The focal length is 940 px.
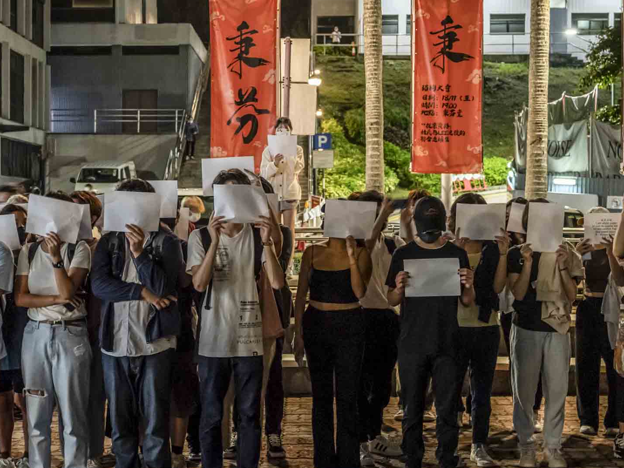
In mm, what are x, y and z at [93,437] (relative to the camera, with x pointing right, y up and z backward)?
(-1653, -1543, -7097)

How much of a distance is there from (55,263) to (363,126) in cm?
3475

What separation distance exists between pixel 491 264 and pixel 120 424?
125 inches

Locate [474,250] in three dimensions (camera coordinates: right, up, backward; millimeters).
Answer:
(1354, -135, -7862)

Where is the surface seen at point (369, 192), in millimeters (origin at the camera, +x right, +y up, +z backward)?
(464, 332, -7553)

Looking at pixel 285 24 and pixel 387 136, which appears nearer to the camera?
pixel 387 136

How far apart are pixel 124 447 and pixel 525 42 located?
45.6 m

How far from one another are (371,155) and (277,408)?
7.03 metres

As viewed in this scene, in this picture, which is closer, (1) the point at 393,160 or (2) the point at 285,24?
(1) the point at 393,160

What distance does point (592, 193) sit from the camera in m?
22.7

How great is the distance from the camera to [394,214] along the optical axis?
29.8 metres

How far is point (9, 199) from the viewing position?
8.12m

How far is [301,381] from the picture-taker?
10179 millimetres

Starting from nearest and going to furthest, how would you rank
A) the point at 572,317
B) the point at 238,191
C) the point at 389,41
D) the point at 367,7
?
the point at 238,191 < the point at 572,317 < the point at 367,7 < the point at 389,41

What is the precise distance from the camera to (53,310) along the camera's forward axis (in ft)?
21.6

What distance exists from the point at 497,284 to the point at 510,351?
78 cm

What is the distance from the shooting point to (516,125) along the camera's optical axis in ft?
93.5

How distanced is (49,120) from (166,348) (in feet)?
127

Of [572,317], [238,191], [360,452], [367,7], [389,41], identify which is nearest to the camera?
[238,191]

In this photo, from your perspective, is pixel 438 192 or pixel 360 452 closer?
pixel 360 452

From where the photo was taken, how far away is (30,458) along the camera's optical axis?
6.68 metres

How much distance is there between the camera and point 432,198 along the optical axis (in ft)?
22.8

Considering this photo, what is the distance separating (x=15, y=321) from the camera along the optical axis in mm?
7384
